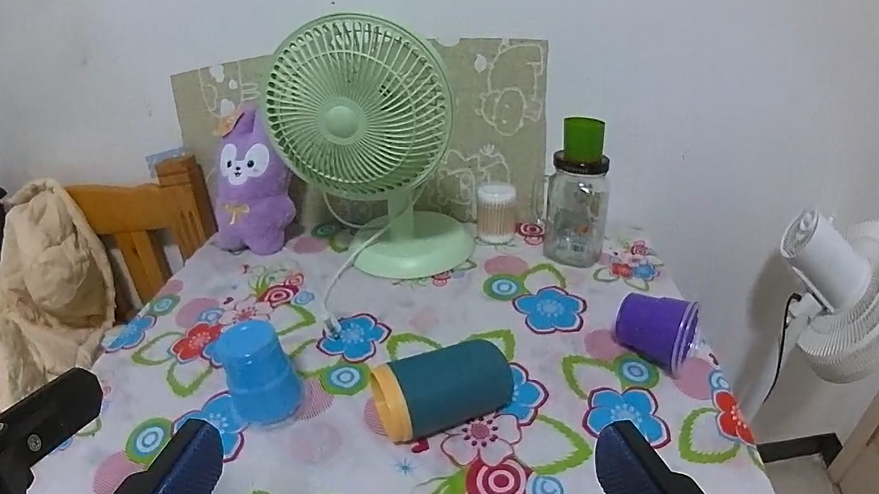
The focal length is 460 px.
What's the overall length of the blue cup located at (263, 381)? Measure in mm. 92
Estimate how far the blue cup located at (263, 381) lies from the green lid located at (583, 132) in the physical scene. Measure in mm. 444
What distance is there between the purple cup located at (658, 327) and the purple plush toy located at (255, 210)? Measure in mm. 548
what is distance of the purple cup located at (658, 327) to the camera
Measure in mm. 387
